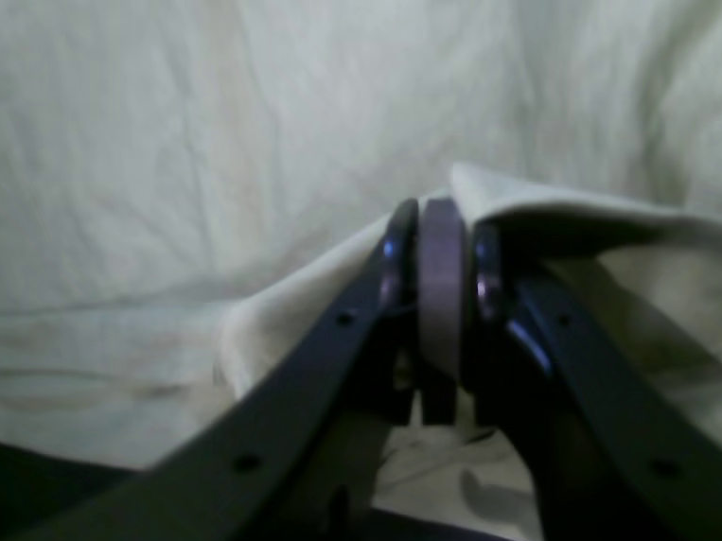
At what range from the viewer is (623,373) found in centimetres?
6.6

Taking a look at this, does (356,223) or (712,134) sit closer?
(712,134)

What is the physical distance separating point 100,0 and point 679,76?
11.96 inches

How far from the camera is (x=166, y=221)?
295mm

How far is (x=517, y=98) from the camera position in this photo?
172 mm

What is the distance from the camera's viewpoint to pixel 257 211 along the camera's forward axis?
252 mm

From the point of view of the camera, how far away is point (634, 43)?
147 mm

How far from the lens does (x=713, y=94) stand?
0.446ft

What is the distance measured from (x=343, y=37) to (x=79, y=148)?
200 mm

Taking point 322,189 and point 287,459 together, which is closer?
point 287,459

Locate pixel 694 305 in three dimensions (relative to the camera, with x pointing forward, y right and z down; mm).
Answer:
(124, 88, 9)

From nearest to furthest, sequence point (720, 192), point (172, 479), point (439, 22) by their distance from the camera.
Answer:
1. point (172, 479)
2. point (720, 192)
3. point (439, 22)

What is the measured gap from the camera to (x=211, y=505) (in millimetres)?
54

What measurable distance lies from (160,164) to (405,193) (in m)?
0.153

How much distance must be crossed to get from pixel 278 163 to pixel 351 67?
5.4 centimetres

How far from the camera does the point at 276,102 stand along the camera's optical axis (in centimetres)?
23.8

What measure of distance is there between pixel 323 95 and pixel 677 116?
0.137 meters

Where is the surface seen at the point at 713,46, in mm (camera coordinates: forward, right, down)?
(135, 101, -65)

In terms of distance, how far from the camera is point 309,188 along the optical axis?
230 mm

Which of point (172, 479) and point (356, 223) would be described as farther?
point (356, 223)

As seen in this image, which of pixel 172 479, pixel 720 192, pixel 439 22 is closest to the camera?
pixel 172 479

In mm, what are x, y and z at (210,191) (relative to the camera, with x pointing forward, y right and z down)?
(271, -71, -38)
